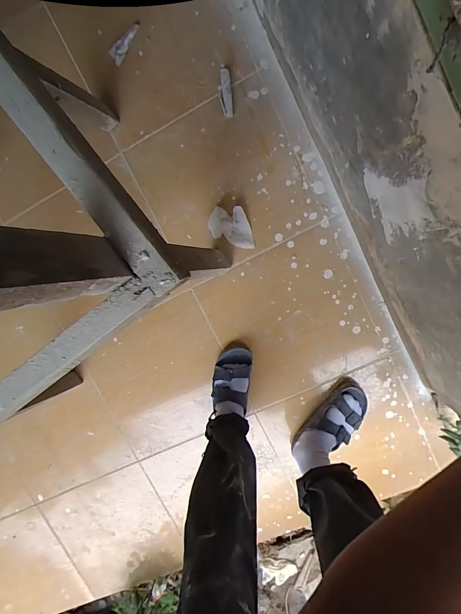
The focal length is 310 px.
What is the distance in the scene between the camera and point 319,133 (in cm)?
71.3

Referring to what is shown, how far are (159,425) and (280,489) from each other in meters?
0.405

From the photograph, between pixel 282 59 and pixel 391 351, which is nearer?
pixel 282 59

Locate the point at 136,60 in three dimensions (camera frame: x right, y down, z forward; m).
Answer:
(-0.233, -0.610, 0.769)

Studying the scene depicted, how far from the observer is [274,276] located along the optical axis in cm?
83.1

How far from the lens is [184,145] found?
2.604 ft

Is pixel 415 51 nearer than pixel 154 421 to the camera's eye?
Yes

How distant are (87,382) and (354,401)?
0.747m

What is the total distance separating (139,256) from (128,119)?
621mm

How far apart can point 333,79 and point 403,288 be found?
1.398ft

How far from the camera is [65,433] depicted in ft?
3.066

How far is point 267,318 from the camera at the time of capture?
2.771 feet

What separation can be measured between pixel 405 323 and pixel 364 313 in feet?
0.338

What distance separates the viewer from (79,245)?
0.335m

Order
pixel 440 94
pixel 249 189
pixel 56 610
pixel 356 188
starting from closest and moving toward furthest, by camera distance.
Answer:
pixel 440 94
pixel 356 188
pixel 249 189
pixel 56 610

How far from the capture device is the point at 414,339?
738 mm

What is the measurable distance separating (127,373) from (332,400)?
57.4 cm

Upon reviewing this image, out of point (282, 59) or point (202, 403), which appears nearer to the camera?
point (282, 59)

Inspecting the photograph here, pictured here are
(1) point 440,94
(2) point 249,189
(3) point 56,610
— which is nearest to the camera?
(1) point 440,94

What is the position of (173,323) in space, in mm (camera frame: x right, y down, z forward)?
(-159, 46, 866)

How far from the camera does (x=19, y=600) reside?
1016mm

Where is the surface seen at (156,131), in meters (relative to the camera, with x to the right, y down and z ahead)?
(-0.190, -0.450, 0.800)

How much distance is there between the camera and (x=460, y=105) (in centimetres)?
32.3
